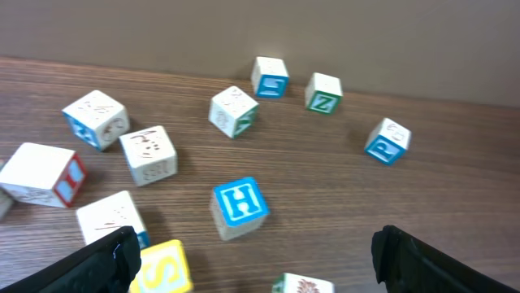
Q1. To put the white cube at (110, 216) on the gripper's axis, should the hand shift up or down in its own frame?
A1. down

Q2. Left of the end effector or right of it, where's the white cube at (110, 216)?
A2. left

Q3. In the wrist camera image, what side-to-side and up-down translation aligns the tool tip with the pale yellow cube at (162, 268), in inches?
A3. 2.1 to the left, 2.0 down

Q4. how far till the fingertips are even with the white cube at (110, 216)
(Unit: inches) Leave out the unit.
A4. 1.9

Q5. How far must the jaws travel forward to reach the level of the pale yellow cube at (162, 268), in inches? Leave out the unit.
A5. 1.1

